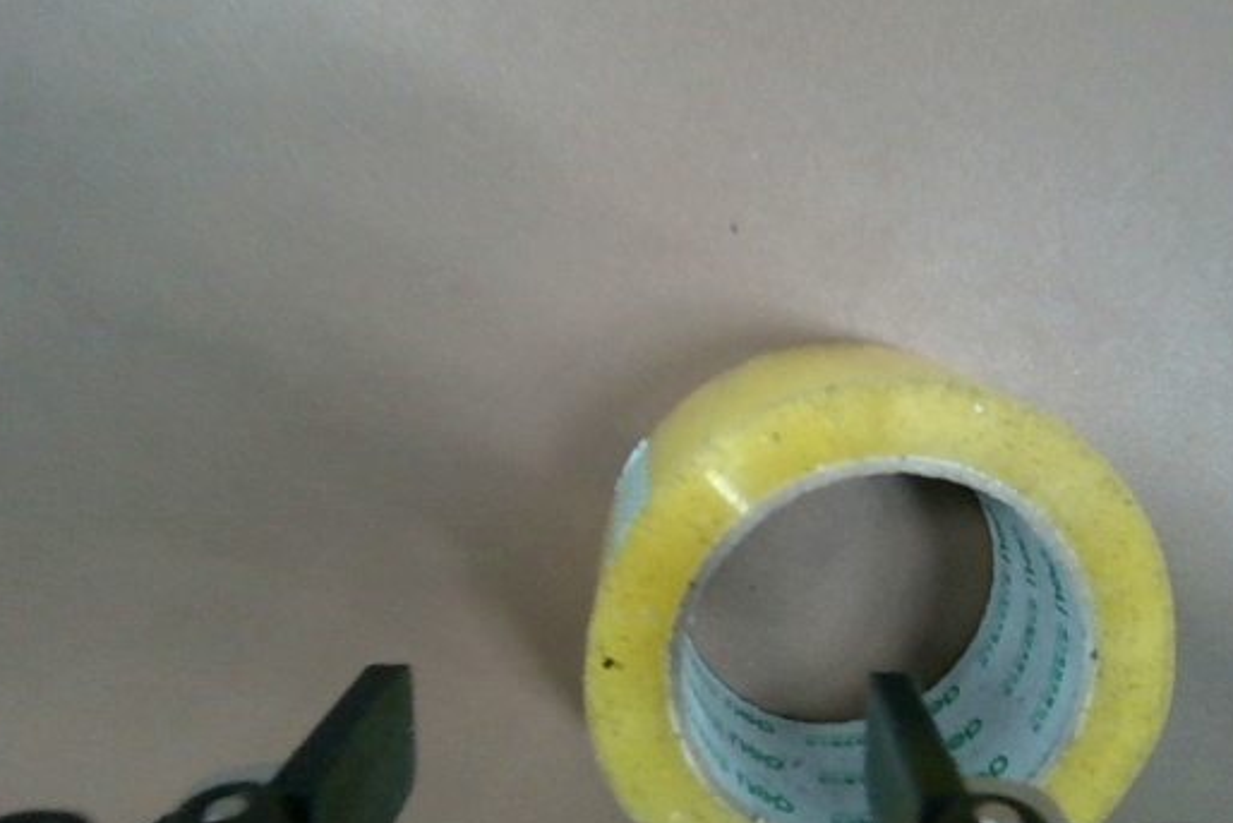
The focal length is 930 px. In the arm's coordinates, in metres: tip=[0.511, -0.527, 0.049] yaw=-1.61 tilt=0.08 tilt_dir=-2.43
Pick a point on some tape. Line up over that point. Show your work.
Tape: pixel (747, 793)
Spot straight below the gripper: (640, 736)
Error right in the image ≈ 0.020 m
Error up in the image ≈ -0.016 m
Image right, in the arm's axes = (cos(yaw), sin(yaw)) = (cos(-1.61), sin(-1.61)) = (-0.039, -0.999)
Image up, in the arm's axes = (-sin(yaw), cos(yaw)) = (0.999, -0.039)
Move = error right × image right + error up × image up = 0.020 × (-0.039, -0.999) + (-0.016) × (0.999, -0.039) = (-0.017, -0.019) m
Target = tip + move = (0.511, -0.527) + (-0.017, -0.019) = (0.494, -0.546) m
Distance to move = √((-0.017)² + (-0.019)²) = 0.025 m
Lined up already (within 0.02 m)? 0.025 ≥ 0.02, so no
